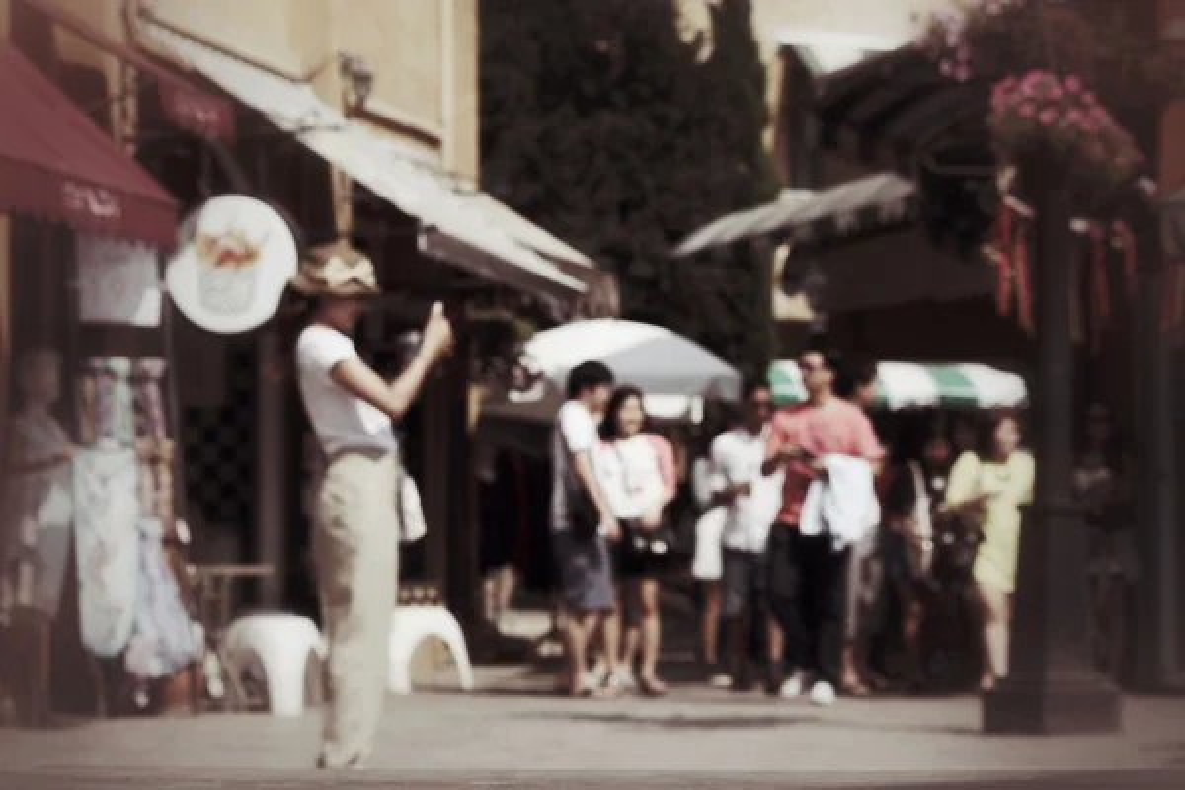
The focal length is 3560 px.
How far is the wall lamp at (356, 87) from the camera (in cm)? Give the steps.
Edge pixels: (349, 53), (354, 114)
Actual size ≈ 40.4 cm
Size in pixels = √((354 − 349)² + (114 − 53)²) = 61 px
Depth = focal length × actual size / size in pixels = 3560 × 40.4 / 61 = 2357.8 cm
